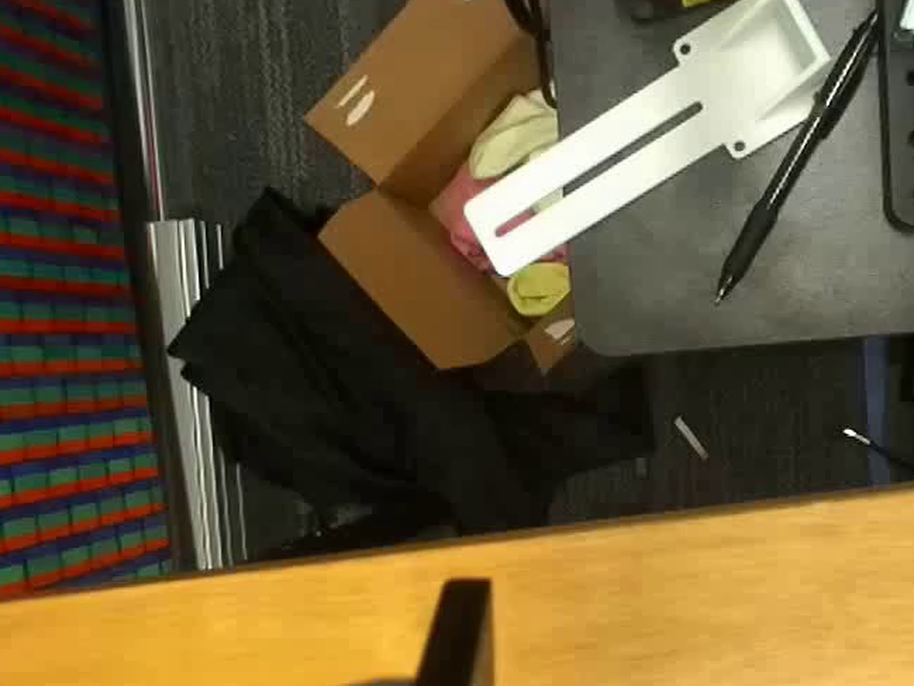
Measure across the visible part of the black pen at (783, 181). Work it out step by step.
Real size ~ 13.6 cm
Edges: (714, 300), (876, 22)
Size in pixels = sqrt((876 - 714)**2 + (300 - 22)**2) = 322 px
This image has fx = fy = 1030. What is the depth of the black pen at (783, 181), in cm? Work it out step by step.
Distance = focal length * real size / size in pixels = 1030 * 13.6 / 322 = 43.5 cm
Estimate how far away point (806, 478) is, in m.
1.329
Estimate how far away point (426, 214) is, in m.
1.246
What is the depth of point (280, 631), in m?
0.410
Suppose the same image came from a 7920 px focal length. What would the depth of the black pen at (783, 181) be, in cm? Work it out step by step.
Distance = focal length * real size / size in pixels = 7920 * 13.6 / 322 = 334.5 cm
